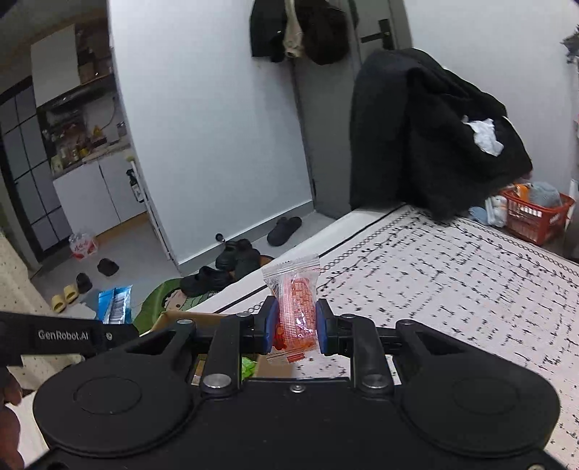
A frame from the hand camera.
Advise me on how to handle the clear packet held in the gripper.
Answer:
Grip it gently but securely near the top, so the thin plastic doesn't tear or slip and the contents aren't crushed.
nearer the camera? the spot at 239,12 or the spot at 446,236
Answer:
the spot at 446,236
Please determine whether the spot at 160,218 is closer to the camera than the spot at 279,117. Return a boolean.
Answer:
true
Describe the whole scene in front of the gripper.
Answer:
A black gripper holds a clear plastic packet with reddish contents above a white surface with a black pattern. Behind it are an open cardboard box, a dark garment and a red basket. Further back, shoes lie on the floor near a large pale panel, and a kitchen area with shelves is visible on the left.
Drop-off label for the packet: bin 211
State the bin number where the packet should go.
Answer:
The packet should go in bin 211.
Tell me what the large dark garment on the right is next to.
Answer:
The dark garment is next to a red basket holding a few items.
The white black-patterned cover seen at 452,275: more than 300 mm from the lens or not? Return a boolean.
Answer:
true
